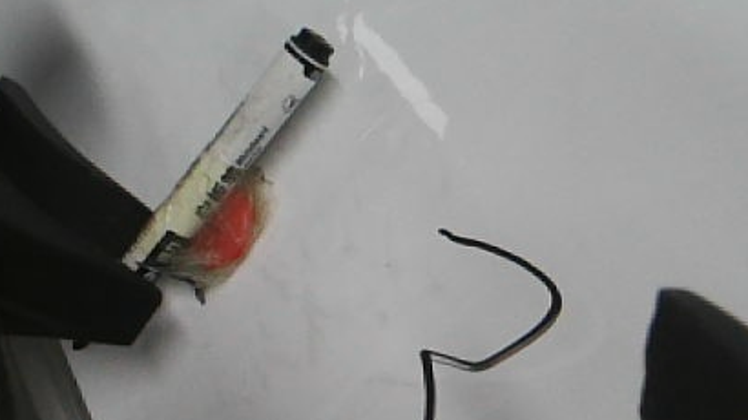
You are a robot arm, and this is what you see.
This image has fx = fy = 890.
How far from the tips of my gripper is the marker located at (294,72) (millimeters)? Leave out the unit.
171
